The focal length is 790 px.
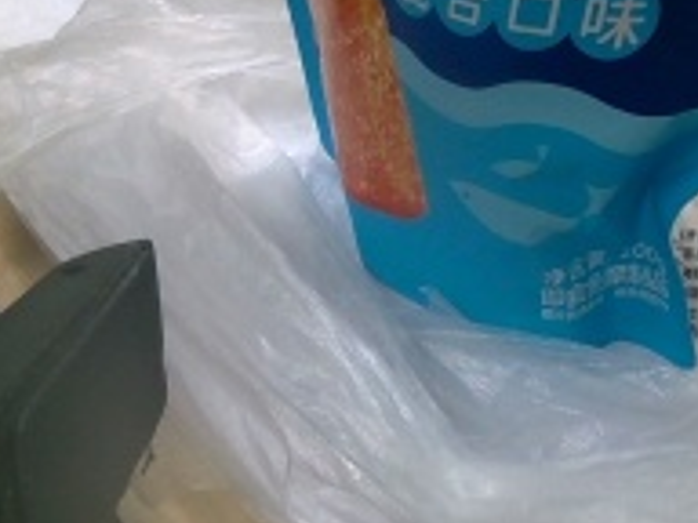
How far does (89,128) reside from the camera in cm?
34.9

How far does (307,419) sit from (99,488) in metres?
0.138

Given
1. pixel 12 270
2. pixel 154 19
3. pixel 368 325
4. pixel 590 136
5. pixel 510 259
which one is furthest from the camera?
pixel 154 19

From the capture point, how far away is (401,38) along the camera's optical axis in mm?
177

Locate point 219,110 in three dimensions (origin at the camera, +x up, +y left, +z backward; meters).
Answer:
(0.066, 0.055, -0.344)

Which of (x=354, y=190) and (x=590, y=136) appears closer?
(x=590, y=136)

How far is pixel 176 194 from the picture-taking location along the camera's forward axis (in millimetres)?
304

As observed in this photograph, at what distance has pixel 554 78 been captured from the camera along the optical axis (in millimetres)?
156

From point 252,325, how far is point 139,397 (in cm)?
15.5

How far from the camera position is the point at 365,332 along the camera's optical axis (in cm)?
23.2

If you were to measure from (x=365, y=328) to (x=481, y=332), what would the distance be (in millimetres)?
35

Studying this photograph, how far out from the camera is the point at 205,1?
395 mm

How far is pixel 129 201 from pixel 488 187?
16.9 centimetres

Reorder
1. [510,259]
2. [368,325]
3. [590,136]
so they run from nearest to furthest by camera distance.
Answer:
[590,136]
[510,259]
[368,325]

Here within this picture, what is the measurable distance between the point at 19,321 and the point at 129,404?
0.015m

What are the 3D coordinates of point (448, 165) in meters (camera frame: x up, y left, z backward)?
(0.023, -0.024, -0.187)

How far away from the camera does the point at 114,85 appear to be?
0.374 metres

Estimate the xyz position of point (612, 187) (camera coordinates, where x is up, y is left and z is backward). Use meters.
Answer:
(0.016, -0.058, -0.169)

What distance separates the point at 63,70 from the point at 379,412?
10.40 inches

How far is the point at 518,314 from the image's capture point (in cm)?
20.7

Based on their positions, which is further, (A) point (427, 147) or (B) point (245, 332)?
(B) point (245, 332)

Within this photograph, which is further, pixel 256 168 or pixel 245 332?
pixel 256 168

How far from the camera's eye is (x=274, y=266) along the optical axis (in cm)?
26.3
